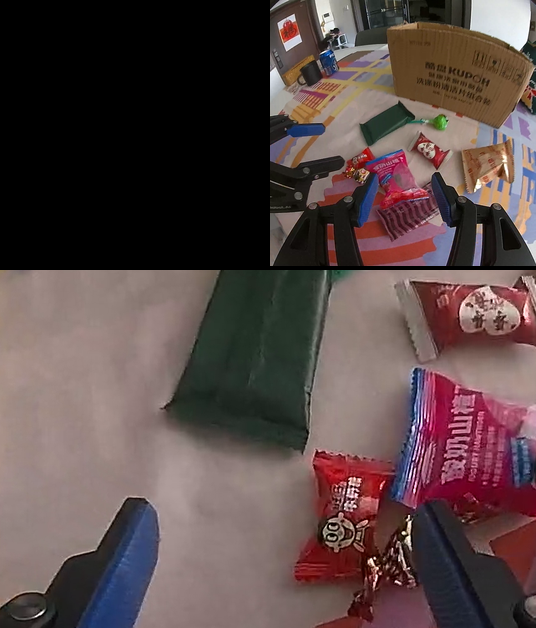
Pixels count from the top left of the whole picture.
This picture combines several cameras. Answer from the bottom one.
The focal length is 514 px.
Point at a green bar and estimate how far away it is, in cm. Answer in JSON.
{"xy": [261, 339], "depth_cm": 19.3}
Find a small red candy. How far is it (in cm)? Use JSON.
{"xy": [342, 515], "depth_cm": 15.3}
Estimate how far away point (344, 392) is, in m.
0.193
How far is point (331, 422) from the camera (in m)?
0.186
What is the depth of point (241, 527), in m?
0.165
